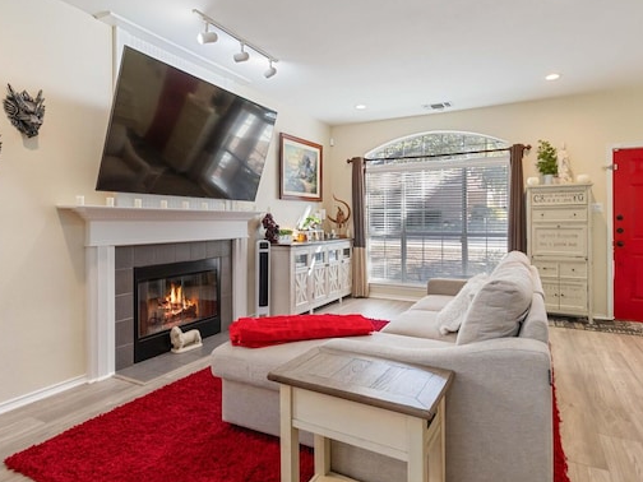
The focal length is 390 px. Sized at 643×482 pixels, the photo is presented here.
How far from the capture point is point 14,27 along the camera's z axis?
96.3 inches

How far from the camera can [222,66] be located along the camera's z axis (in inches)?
150

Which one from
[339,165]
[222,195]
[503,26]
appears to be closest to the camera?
[503,26]

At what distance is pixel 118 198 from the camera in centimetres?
309

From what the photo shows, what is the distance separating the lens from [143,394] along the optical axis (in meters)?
2.66

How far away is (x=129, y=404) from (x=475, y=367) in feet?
6.97

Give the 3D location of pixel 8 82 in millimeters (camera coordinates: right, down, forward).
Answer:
(-1922, -977, 2436)

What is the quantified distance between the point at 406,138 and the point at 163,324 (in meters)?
4.02

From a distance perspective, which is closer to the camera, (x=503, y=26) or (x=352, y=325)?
(x=352, y=325)

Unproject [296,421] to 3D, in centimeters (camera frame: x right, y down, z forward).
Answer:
(-9, 64, 139)

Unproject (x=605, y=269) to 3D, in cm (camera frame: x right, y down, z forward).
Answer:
(334, 34, 455)

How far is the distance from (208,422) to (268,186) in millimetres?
3086

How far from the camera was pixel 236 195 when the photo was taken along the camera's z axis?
407 centimetres

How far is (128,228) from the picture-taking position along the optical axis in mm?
3038

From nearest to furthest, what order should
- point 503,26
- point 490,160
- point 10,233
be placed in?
point 10,233, point 503,26, point 490,160

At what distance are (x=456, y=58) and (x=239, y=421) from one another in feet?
11.3

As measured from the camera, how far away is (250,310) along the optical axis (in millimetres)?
4569

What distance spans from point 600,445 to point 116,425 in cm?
262

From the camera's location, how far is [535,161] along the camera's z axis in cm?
481

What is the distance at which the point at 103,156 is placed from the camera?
274 cm

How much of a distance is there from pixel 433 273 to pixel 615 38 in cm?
334

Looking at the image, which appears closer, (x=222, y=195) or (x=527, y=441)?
(x=527, y=441)

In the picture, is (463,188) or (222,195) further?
(463,188)
